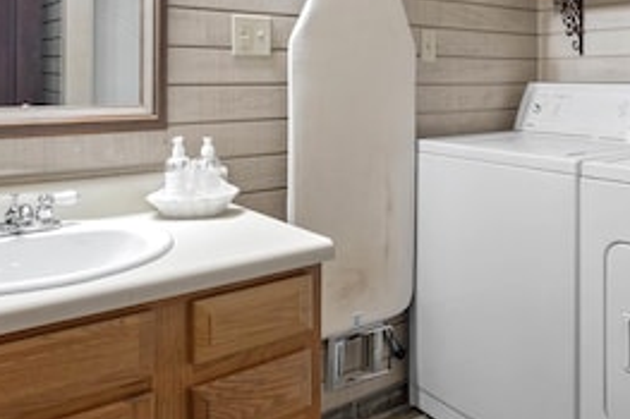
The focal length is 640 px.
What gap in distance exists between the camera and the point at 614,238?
1519 millimetres

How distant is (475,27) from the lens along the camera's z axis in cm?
234

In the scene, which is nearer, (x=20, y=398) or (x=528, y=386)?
(x=20, y=398)

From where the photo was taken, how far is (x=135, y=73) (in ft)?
5.82

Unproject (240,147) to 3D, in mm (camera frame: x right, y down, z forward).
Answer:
(-203, -195, 1975)

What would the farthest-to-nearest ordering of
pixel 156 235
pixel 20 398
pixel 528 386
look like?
pixel 528 386 → pixel 156 235 → pixel 20 398

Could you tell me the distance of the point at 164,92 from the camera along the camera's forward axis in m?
1.81

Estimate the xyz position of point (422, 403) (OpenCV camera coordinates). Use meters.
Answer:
(0.40, 0.66, 2.35)

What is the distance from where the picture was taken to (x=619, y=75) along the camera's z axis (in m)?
2.18

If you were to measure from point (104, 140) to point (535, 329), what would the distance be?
1.26 metres

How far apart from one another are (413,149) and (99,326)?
1.21m

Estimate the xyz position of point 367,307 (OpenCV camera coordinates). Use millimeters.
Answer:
(189, 303, 2172)

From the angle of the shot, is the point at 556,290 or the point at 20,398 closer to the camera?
the point at 20,398

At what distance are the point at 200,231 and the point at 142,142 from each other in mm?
371

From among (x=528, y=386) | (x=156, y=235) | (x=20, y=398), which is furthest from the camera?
(x=528, y=386)

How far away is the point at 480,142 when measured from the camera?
209cm

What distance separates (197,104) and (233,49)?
0.62 ft

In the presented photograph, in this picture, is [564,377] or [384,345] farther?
[384,345]

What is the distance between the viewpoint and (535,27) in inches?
98.1

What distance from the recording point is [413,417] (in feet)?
7.71

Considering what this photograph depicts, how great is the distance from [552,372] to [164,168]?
1.19m

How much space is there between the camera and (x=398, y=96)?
209 cm

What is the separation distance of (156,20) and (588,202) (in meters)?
1.23
